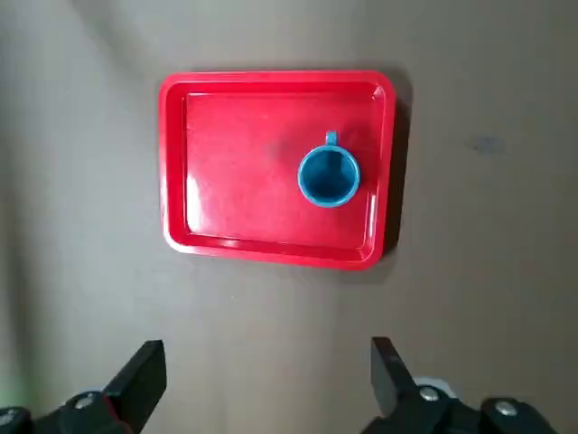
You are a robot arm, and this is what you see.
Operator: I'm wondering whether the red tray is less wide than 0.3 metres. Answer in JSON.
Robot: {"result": false}
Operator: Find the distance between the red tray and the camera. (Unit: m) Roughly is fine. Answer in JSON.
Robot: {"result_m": 0.54}
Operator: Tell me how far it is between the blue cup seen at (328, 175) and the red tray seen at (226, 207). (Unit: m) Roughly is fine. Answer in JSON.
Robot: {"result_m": 0.17}
